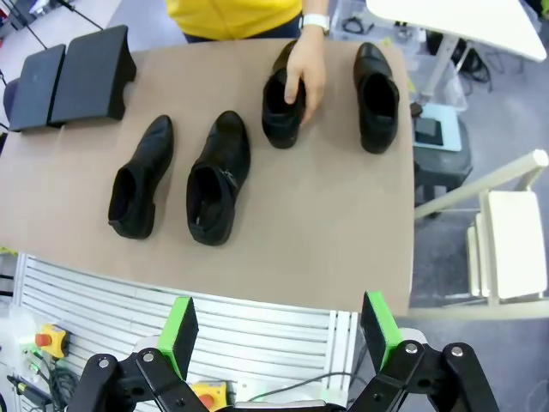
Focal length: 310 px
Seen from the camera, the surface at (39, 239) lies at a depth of 63.3 cm.
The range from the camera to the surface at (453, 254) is 131.6 cm.
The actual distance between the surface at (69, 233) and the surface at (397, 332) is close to 74.3 cm.
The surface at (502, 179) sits 69.1 cm from the camera.
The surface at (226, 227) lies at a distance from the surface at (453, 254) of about 123.4 cm.
